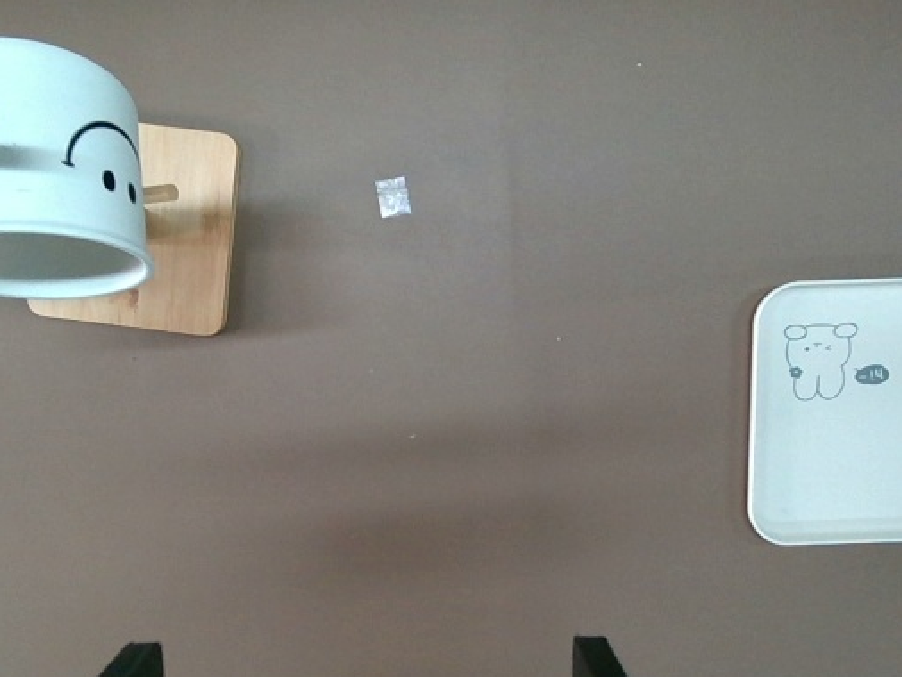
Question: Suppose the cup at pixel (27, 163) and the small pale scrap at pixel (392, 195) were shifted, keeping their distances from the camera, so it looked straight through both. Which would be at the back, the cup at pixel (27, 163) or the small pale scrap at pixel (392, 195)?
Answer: the small pale scrap

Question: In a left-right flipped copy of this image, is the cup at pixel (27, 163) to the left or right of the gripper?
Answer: right

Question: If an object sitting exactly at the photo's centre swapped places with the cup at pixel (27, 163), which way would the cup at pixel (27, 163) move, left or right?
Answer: right

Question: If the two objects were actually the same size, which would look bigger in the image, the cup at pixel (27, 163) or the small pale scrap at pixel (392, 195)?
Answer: the cup

